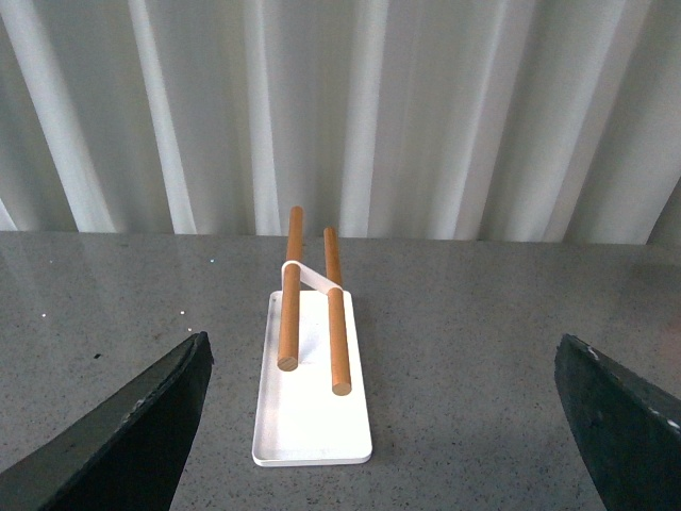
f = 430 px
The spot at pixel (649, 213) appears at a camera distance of 73.8 cm.
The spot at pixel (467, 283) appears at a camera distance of 63.2 cm.
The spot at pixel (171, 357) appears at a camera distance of 8.7 cm.
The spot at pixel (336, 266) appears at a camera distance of 44.5 cm.
